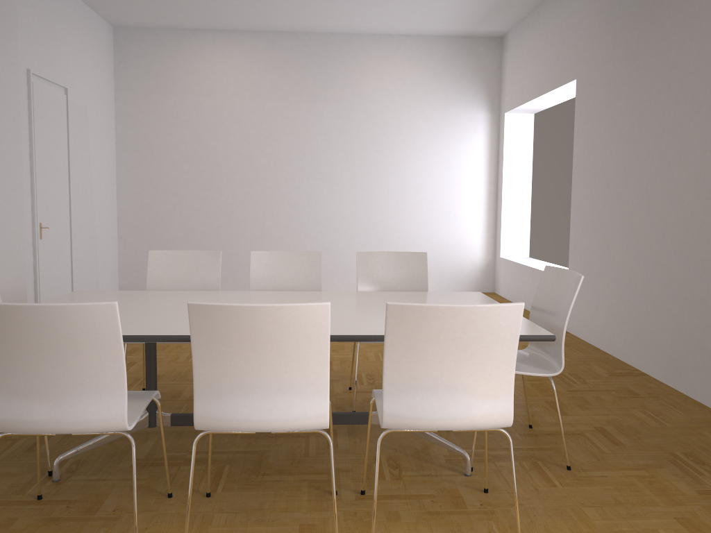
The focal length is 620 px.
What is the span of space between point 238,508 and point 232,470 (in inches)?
14.2

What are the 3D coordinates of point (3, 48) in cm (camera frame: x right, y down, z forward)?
(-286, -166, 500)

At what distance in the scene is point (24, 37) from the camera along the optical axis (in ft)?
18.7

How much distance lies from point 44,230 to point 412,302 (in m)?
4.37

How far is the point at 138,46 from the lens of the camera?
811 centimetres

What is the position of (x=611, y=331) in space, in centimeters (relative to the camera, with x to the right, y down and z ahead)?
(215, 65, 517)

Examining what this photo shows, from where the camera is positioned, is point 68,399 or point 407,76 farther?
point 407,76

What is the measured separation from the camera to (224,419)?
6.98 feet

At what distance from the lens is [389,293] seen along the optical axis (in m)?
3.62

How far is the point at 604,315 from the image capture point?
5293 mm

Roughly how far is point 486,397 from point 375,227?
20.9ft

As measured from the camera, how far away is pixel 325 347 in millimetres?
2121

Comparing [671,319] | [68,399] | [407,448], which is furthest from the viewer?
[671,319]

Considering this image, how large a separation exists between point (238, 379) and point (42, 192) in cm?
483

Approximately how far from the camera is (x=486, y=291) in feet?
28.4

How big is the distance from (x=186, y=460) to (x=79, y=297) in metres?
1.09

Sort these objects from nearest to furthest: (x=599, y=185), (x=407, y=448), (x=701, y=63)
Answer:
1. (x=407, y=448)
2. (x=701, y=63)
3. (x=599, y=185)

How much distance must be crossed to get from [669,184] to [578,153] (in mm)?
1623

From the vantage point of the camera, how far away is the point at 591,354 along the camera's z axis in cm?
516

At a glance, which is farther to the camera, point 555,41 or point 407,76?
point 407,76

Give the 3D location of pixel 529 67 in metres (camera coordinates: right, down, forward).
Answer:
(2.05, -2.19, 7.26)

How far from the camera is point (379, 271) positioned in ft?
13.4

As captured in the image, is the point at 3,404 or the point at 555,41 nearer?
the point at 3,404
